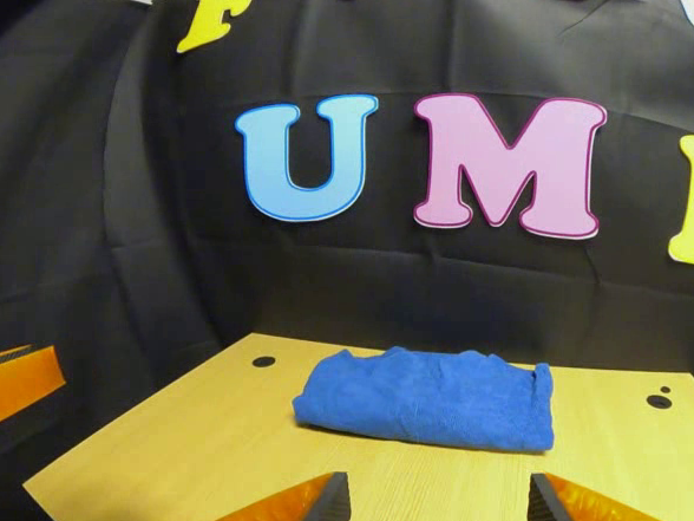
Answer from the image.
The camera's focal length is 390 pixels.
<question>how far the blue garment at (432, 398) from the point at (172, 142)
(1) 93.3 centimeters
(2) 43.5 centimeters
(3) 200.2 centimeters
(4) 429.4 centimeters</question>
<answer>(1)</answer>
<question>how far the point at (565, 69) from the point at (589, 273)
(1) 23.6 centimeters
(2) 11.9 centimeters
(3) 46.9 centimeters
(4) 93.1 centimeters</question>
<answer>(3)</answer>
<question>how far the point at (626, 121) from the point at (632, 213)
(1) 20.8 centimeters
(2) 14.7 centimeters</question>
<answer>(1)</answer>
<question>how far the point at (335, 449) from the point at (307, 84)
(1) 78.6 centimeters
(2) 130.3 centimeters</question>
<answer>(1)</answer>
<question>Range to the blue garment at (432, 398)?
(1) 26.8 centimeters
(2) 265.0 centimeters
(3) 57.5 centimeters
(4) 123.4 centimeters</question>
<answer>(3)</answer>
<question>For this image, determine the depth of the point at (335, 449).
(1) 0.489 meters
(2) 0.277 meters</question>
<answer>(1)</answer>
